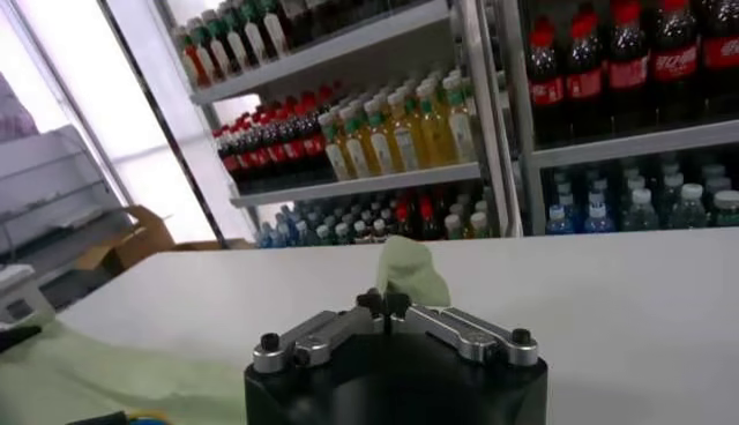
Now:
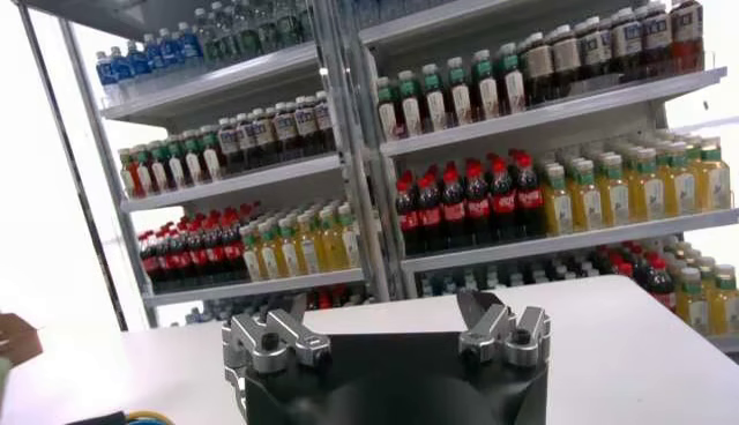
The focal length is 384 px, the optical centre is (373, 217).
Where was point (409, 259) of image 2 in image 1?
[542, 149]
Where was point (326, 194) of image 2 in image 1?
[424, 63]
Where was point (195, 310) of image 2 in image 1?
[285, 208]
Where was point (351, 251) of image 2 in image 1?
[461, 140]
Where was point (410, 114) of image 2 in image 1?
out of view
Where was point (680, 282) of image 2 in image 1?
out of view
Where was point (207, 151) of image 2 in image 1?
[267, 17]
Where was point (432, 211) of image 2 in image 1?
[589, 76]
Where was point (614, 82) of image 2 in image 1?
out of view
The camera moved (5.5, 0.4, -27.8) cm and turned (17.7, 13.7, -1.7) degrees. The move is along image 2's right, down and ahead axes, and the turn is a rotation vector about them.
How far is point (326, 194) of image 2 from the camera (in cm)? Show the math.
Match in image 1: (424, 63)
Lens distortion: small
Corrected for the turn = (424, 63) rotated by (-17.7, -13.7, 1.7) degrees = (333, 190)
Shift in x = 333 - 326 = 7 px, too small to triangulate
Depth by eye ≈ 152.9 cm
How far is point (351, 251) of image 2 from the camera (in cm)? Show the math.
Match in image 1: (461, 140)
Lens distortion: small
Corrected for the turn = (461, 140) rotated by (-17.7, -13.7, 1.7) degrees = (367, 262)
Shift in x = 367 - 351 = 16 px
Pixels from centre = 367 - 373 = -6 px
Depth = (focal length × move right - pixels from centre × move ahead) / shift = (384 × 5.5 - (-6) × (-27.8)) / 16 = (2112 - 166.8) / 16 = 1945.2 / 16 = 121.6 cm
